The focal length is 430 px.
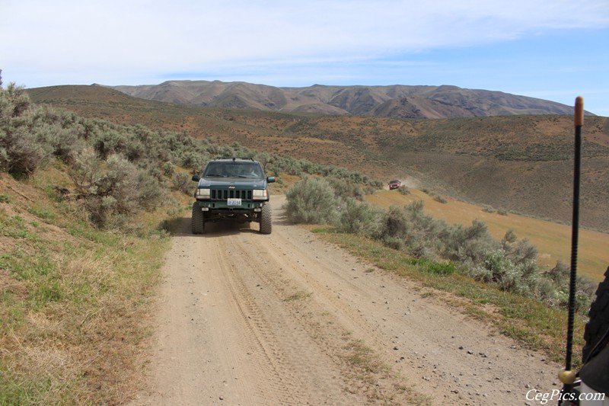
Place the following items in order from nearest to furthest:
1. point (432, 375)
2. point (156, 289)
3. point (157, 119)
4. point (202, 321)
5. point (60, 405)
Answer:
point (60, 405) → point (432, 375) → point (202, 321) → point (156, 289) → point (157, 119)

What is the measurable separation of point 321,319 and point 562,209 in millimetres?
51409

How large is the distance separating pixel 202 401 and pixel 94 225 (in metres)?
6.48

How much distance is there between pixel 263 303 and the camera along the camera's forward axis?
6.30 metres

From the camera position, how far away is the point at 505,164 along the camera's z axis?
213ft

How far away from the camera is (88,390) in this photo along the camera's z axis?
3.64m

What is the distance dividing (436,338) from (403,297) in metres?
1.59

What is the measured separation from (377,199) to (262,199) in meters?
20.3

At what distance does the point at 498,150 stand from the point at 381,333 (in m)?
74.6

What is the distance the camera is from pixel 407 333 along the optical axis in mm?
5301

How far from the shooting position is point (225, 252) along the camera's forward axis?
963 centimetres

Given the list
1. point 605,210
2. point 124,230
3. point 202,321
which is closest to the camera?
point 202,321

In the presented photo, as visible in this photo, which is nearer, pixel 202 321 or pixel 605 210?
pixel 202 321

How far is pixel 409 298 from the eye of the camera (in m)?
6.67

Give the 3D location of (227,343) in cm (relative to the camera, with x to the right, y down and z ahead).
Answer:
(-89, 162, 493)

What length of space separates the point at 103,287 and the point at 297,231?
7432 mm

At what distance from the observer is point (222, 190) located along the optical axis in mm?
11164

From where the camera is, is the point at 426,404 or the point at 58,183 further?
the point at 58,183

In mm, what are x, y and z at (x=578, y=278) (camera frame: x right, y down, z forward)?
(9606, 2638, 15023)

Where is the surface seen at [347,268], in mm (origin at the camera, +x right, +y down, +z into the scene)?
(857, 1305, 8555)

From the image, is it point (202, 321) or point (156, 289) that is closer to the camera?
point (202, 321)

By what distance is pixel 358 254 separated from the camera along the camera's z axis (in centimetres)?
960

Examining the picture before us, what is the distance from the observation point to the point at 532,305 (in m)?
6.21
